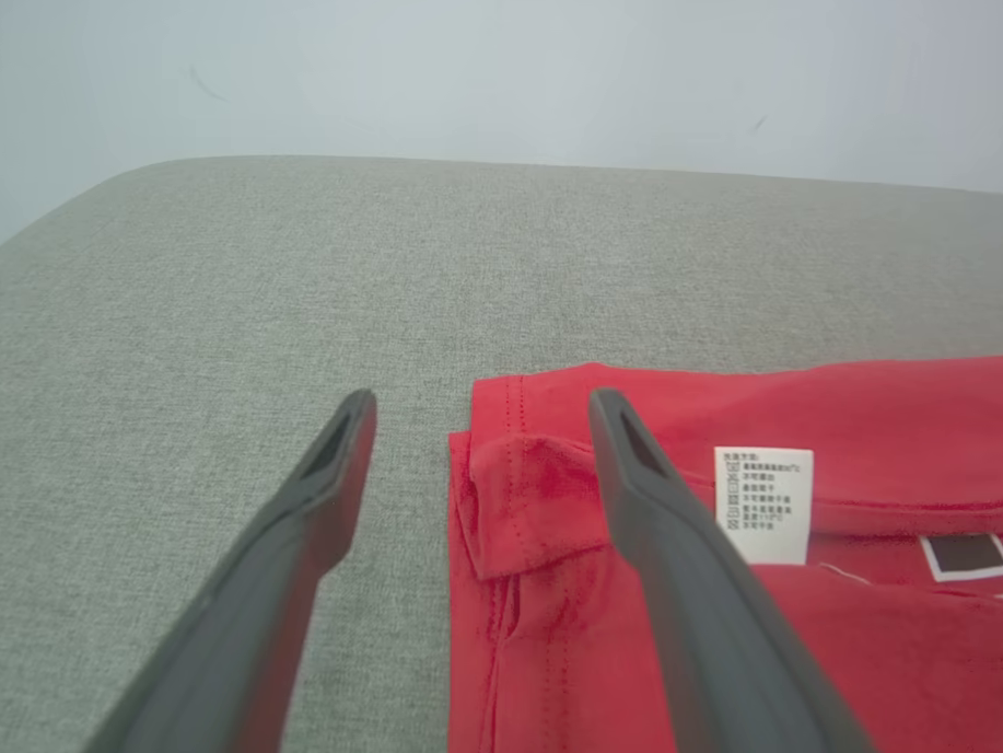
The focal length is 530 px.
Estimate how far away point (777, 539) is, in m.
0.146
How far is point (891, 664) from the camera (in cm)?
13.3
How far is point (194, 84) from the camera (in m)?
0.548
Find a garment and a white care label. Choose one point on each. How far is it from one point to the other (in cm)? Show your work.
Garment: pixel (983, 667), depth ≈ 13.2 cm
White care label: pixel (760, 473), depth ≈ 14.8 cm
Difference across the image ≈ 7.3 cm
Depth difference = 14.8 − 13.2 = 1.6 cm
Distance = √(difference across the image² + depth difference²) = √(7.3² + 1.6²) = 7.5 cm
